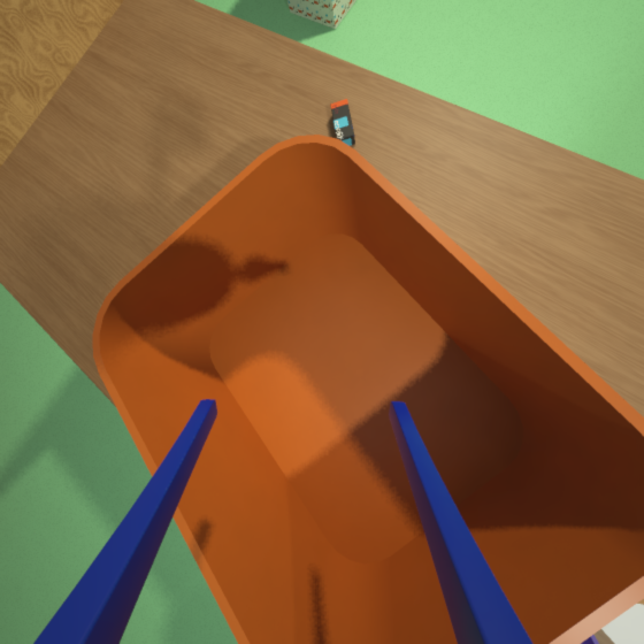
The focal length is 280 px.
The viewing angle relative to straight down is 15 deg.
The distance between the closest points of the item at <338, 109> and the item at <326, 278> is 113mm.
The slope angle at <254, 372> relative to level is 0 deg.
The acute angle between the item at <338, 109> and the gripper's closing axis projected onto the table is 80 deg.
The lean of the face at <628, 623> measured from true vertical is 90 deg.
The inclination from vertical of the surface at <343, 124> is 90 deg.
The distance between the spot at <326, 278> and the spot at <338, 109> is 219mm.
